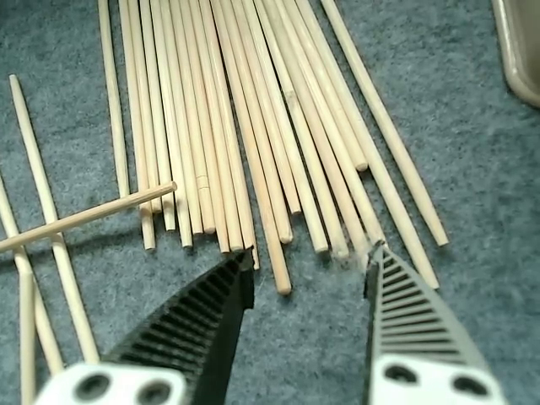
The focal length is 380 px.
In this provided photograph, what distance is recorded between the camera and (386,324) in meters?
0.092

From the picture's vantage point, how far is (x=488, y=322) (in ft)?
0.448

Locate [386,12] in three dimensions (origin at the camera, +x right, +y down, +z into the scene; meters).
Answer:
(0.054, -0.088, 0.178)

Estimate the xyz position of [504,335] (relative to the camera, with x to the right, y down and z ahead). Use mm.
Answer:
(83, 47, 134)

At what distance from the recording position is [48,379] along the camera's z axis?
173 millimetres

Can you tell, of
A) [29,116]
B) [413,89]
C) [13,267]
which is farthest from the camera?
[29,116]

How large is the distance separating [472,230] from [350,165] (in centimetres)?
5.3

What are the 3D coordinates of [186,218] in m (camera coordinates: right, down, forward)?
(-0.038, 0.007, 0.173)

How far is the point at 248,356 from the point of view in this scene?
0.154 metres

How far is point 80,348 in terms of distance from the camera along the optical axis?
6.86 inches

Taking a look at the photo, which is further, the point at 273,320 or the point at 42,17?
the point at 42,17

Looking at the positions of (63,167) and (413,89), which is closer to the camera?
(413,89)

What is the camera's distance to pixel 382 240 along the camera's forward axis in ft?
0.487

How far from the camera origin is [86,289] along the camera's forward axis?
0.598ft

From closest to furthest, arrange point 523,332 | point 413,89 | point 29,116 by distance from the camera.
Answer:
point 523,332, point 413,89, point 29,116

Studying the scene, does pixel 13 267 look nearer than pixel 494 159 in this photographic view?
No

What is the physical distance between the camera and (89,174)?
203 millimetres

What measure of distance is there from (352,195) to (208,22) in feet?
0.393

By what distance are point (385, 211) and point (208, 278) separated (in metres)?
0.081

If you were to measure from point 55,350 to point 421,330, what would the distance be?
6.40 inches

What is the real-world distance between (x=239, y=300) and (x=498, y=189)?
10.8 cm

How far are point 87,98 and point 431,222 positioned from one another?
7.49 inches

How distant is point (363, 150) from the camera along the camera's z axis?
0.534 ft
